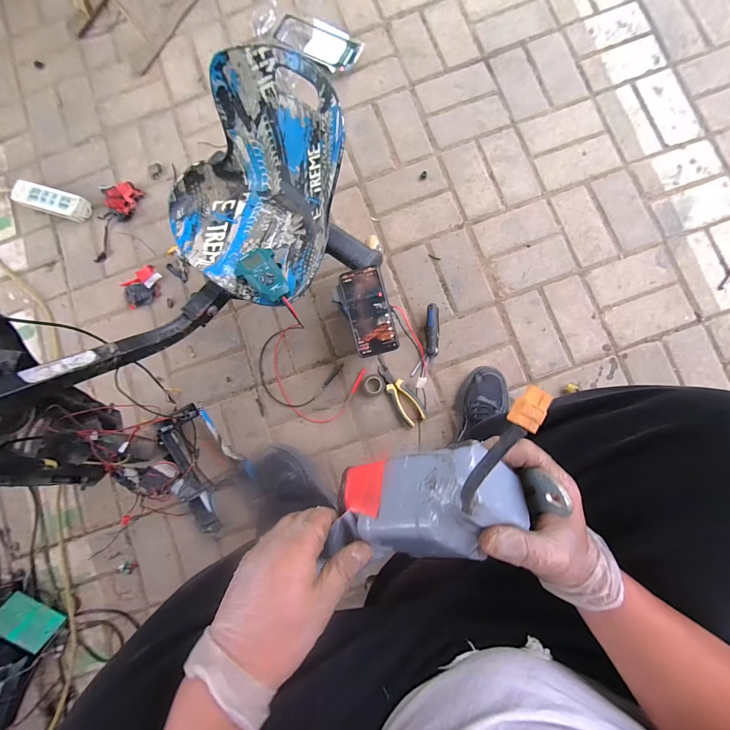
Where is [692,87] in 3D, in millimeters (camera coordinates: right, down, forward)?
(783, -665, 735)

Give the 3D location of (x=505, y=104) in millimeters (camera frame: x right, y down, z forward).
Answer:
(348, -644, 759)

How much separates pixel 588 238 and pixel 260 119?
741 millimetres

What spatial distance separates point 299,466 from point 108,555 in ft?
1.633

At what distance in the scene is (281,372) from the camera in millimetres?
729

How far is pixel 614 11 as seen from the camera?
2.490ft

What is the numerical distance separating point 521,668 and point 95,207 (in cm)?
121.7

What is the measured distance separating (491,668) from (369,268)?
555 millimetres

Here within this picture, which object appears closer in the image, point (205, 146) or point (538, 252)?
point (538, 252)

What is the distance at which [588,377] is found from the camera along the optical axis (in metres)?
0.689

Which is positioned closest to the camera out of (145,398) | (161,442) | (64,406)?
(64,406)

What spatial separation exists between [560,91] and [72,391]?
1.234 meters

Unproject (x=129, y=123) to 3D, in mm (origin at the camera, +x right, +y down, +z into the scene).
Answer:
(-637, -653, 830)

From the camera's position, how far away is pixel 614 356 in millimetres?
689

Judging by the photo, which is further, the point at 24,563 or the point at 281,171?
the point at 24,563

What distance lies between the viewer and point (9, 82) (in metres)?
0.868

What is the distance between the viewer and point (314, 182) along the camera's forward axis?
0.565 m

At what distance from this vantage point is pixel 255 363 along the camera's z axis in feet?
2.423

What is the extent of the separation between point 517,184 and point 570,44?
38.7 centimetres

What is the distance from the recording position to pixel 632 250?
70.7cm

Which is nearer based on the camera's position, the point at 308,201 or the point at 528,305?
the point at 308,201

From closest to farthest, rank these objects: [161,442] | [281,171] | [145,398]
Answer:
[281,171]
[161,442]
[145,398]

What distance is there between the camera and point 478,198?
740 mm
